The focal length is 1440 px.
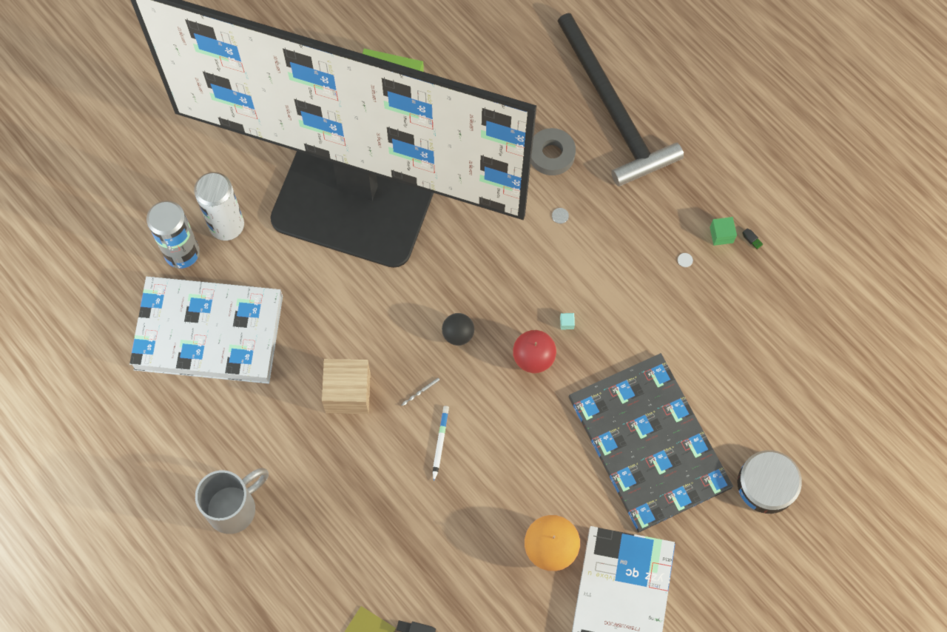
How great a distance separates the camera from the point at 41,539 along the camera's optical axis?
2003mm

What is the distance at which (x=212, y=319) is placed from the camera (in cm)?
208.5

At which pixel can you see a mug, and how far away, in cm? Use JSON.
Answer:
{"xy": [228, 499], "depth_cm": 202.0}

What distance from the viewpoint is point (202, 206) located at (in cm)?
205.1

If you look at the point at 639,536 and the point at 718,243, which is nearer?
the point at 639,536

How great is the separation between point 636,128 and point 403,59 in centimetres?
37.4

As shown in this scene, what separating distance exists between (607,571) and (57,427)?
31.69 inches

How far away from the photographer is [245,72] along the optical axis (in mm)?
1885

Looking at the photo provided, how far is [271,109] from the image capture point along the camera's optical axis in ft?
6.45

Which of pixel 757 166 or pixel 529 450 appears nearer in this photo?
pixel 529 450

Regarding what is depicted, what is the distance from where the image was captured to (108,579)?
1.99m

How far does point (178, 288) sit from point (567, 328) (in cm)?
56.9

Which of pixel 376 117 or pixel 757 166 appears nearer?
pixel 376 117

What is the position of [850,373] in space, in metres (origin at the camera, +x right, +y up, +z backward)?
(0.548, -0.083, -2.096)

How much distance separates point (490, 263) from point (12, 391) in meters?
0.72

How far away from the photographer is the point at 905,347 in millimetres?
2110

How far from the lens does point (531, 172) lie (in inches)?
86.63

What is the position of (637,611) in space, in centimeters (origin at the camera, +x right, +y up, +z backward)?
(22.2, -40.1, -195.7)

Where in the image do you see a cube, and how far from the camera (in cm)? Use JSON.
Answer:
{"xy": [567, 321], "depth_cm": 209.9}
